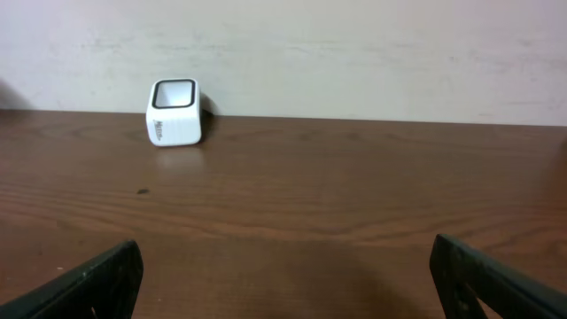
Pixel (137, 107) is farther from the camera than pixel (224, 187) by 21 centimeters.
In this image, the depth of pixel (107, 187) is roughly 40 centimeters.
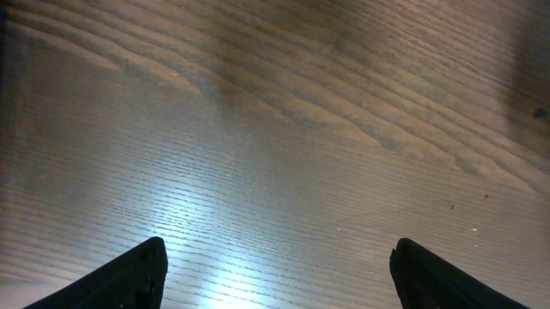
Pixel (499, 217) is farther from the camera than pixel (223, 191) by 5 centimeters.
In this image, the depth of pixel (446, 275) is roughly 7 centimeters.
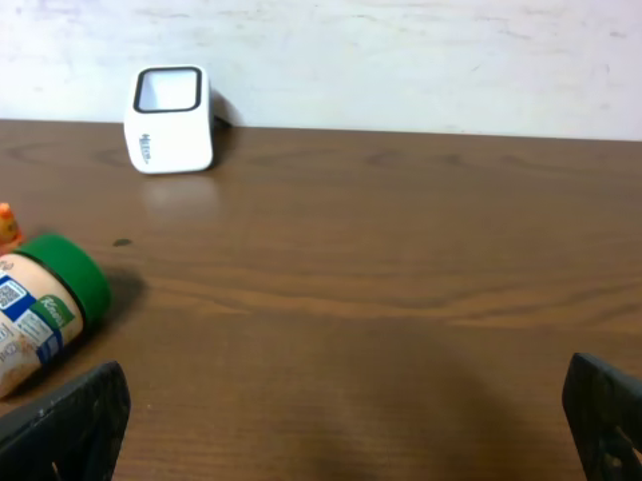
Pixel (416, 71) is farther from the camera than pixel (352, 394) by 26 centimeters.
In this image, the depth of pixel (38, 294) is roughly 25 centimeters.
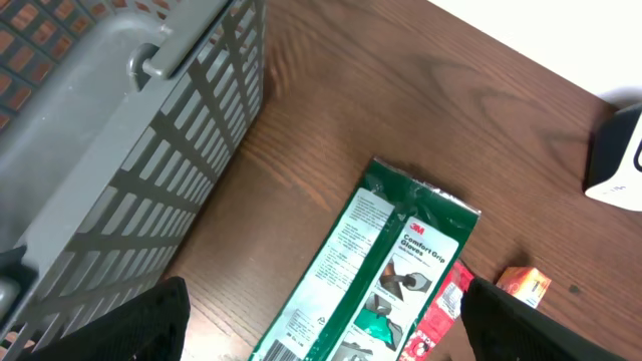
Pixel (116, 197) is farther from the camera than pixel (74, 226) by 3 centimeters.
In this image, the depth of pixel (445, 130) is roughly 44 centimeters.
